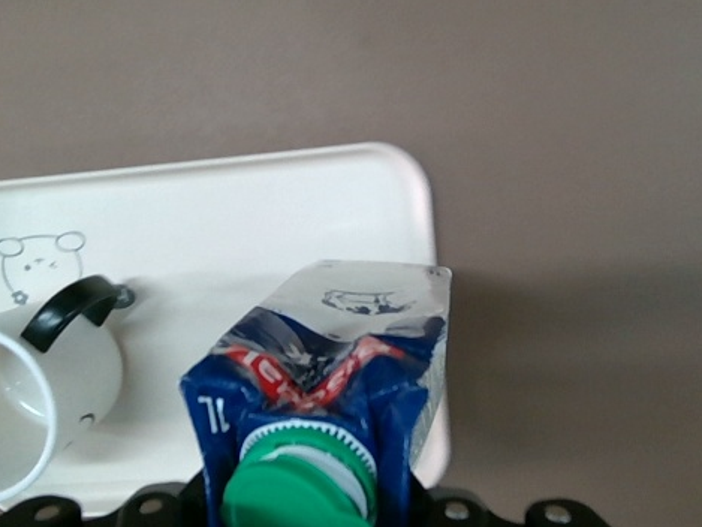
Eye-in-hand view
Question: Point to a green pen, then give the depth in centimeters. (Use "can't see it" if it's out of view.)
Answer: can't see it

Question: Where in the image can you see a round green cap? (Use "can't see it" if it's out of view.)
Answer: (321, 445)

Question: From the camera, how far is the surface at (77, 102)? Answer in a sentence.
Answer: The surface at (77, 102) appears at a camera distance of 35.8 cm.

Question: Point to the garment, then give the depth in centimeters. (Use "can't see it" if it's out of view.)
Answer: can't see it

